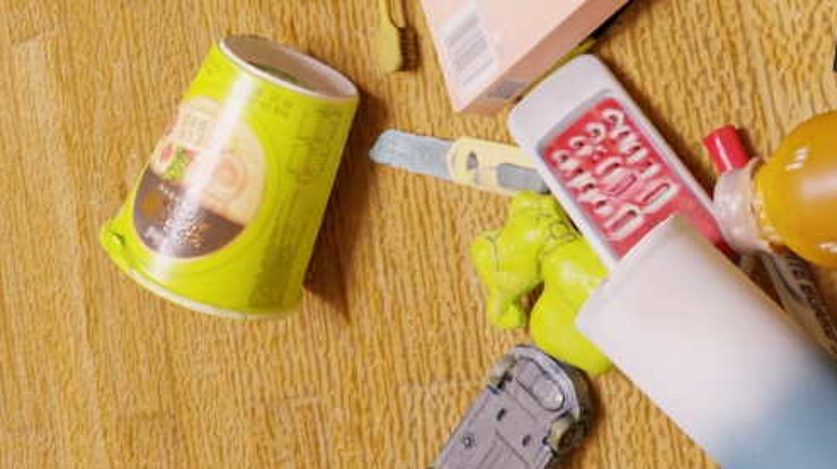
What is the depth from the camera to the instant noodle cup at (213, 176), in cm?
81.8
